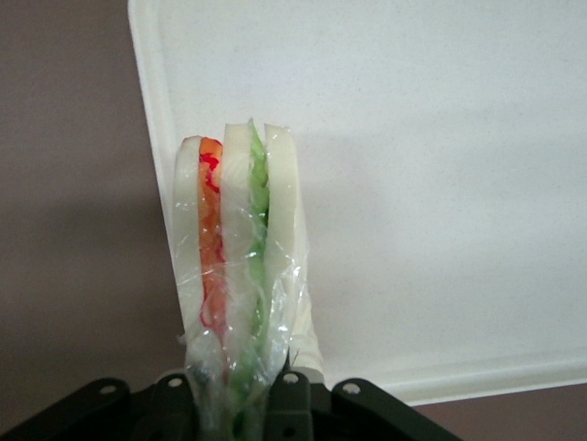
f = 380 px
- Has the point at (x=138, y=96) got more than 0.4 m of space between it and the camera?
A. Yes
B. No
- B
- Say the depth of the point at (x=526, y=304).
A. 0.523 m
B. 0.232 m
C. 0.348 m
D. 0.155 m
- B
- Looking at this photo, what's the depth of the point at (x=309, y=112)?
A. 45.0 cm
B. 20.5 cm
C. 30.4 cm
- B
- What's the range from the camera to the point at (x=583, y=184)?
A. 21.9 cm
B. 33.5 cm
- A
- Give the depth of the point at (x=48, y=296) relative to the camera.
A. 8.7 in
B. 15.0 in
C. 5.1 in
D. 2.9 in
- A
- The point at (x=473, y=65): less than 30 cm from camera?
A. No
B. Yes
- B
